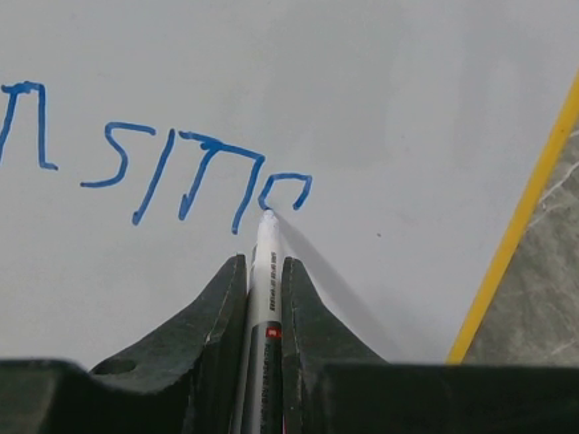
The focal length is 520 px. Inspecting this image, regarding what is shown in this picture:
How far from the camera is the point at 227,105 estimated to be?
187 mm

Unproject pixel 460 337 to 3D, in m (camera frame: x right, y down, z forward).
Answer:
(0.071, 0.050, 0.218)

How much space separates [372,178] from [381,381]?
162 mm

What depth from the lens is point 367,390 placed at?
0.034 m

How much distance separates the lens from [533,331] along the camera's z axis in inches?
12.50

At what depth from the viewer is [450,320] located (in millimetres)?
215

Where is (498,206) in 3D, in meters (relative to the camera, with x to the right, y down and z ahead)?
(0.076, -0.004, 0.192)

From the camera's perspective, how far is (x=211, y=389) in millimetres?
81

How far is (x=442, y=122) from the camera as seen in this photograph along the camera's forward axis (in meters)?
0.181

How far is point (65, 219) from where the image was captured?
0.214m

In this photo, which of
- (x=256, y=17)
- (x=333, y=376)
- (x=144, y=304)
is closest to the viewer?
(x=333, y=376)

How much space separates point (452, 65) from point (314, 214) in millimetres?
72

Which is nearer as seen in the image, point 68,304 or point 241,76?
point 241,76

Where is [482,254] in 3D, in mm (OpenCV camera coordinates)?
(74, 14, 200)

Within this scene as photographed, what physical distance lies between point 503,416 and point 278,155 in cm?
16.5

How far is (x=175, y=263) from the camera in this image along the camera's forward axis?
21.7cm

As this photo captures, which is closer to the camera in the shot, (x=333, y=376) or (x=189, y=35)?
(x=333, y=376)

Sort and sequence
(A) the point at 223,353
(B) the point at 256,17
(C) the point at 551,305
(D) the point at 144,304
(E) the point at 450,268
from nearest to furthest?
(A) the point at 223,353, (B) the point at 256,17, (E) the point at 450,268, (D) the point at 144,304, (C) the point at 551,305

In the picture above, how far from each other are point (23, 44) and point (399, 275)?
164 mm

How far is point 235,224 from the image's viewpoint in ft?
0.679

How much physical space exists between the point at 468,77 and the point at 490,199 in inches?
1.80

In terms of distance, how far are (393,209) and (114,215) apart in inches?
4.33

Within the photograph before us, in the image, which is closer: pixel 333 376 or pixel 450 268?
pixel 333 376
